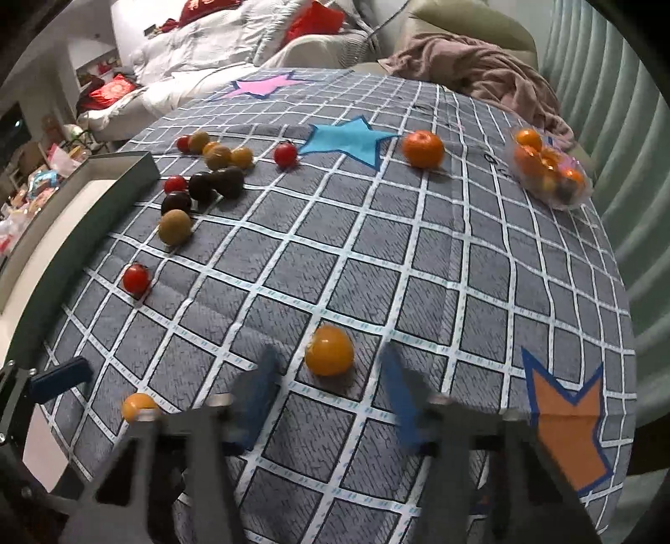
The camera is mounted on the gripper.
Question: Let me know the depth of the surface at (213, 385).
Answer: Approx. 11.8 cm.

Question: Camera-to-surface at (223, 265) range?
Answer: Approx. 15.7 cm.

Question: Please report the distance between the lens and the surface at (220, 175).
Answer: Approx. 18.0 cm.

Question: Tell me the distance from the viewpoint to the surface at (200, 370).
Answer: Approx. 12.2 cm.

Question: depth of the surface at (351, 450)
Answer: Approx. 10.2 cm.

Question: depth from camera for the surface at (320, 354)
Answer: Approx. 11.1 cm.

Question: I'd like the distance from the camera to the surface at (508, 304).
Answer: Approx. 14.0 cm.

